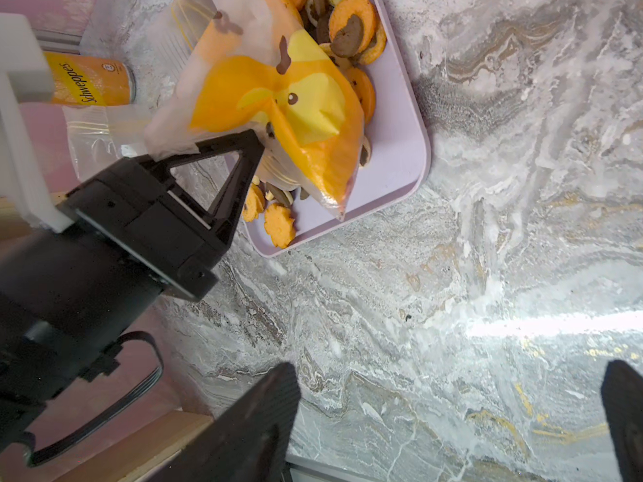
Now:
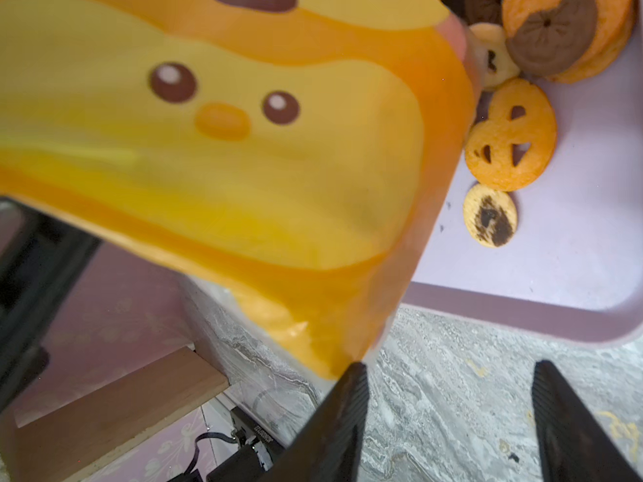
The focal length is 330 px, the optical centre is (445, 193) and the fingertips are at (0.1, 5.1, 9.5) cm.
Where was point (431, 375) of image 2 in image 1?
[354, 288]
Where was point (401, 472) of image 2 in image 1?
[352, 395]
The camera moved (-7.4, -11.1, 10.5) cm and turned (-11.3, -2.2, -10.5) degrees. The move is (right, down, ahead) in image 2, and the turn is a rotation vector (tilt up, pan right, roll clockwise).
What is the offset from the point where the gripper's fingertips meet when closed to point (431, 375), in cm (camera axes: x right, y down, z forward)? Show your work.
Same point in image 1: (354, 288)
Lens distortion: small
Without the rotation = (354, 288) rotated by (11.3, 2.2, 10.5) degrees = (361, 204)
Shift in y = 204 - 375 = -171 px
Pixels from centre = 204 - 193 = 11 px
Depth = (focal length * move down - pixels from centre * move ahead) / shift = (330 * (-11.1) - 11 * 10.5) / (-171) = (-3663 - 115.5) / (-171) = -3778.5 / (-171) = 22.1 cm
Right of the camera: about -0.9 cm
Down from the camera: about 11.4 cm
Offset = (right, down, depth) - fingertips = (-0.9, 11.4, 22.1) - (0.1, 5.1, 9.5) = (-1.0, 6.3, 12.6) cm
Between the fingers? no
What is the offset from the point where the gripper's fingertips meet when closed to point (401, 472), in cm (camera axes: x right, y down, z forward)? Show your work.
Same point in image 1: (352, 395)
Lens distortion: small
Without the rotation = (352, 395) rotated by (11.3, 2.2, 10.5) degrees = (347, 296)
Shift in y = 296 - 472 = -176 px
Pixels from centre = 296 - 193 = 103 px
Depth = (focal length * move down - pixels from centre * move ahead) / shift = (330 * (-11.1) - 103 * 10.5) / (-176) = (-3663 - 1081.5) / (-176) = -4744.5 / (-176) = 27.0 cm
Right of the camera: about -3.6 cm
Down from the camera: about 21.4 cm
Offset = (right, down, depth) - fingertips = (-3.6, 21.4, 27.0) - (0.1, 5.1, 9.5) = (-3.7, 16.3, 17.5) cm
Between the fingers? no
